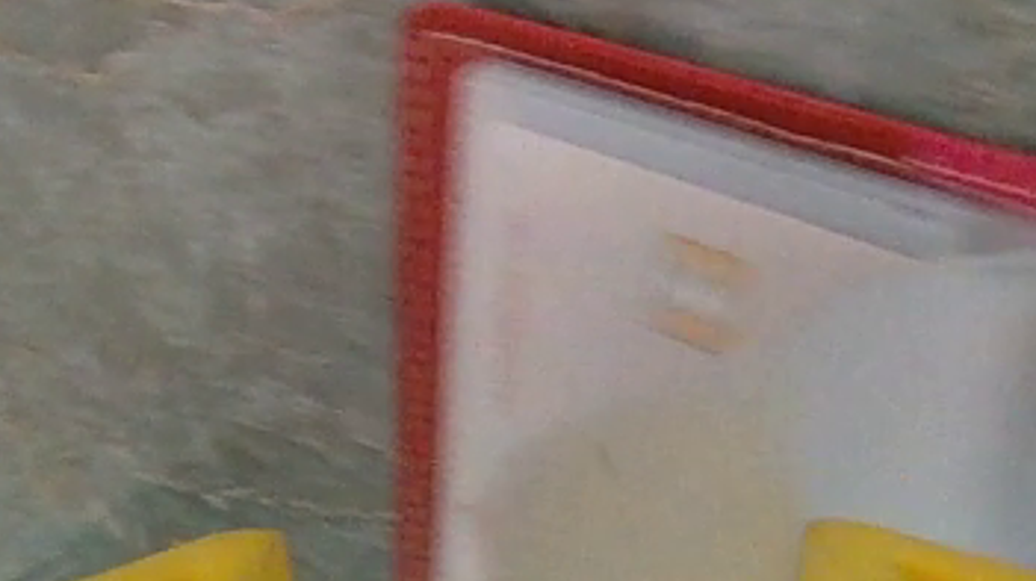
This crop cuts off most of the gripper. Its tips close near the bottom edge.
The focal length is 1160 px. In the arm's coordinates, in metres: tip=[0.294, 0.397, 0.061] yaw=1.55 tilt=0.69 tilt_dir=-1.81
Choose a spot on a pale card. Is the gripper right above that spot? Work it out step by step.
Pale card: pixel (641, 420)
Where the gripper would land: (746, 400)
Error right in the picture ≈ -0.012 m
Error up in the picture ≈ -0.006 m
Picture right, in the arm's axes = (cos(yaw), sin(yaw)) = (cos(1.55), sin(1.55)) = (0.021, 1.000)
Picture up, in the arm's axes = (-sin(yaw), cos(yaw)) = (-1.000, 0.021)
Move = error right · picture right + error up · picture up = -0.012 · (0.021, 1.000) + (-0.006) · (-1.000, 0.021) = (0.006, -0.012) m
New position = tip + move = (0.294, 0.397) + (0.006, -0.012) = (0.300, 0.385) m
Length of the move = √(0.006² + (-0.012)²) = 0.013 m
Lined up (within 0.02 m)? 0.013 < 0.02, so yes
